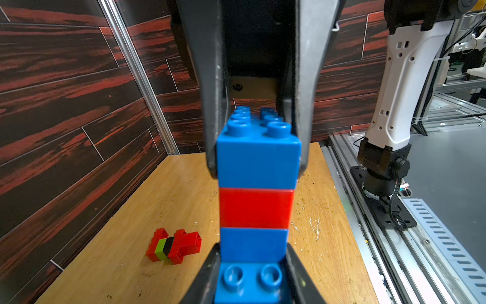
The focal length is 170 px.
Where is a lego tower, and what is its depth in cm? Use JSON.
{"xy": [259, 148], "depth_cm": 6.3}
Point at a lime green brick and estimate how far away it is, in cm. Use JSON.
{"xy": [159, 250], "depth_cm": 38.7}
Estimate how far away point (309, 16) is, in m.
0.080
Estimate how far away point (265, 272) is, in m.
0.077
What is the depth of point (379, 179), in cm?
39.2
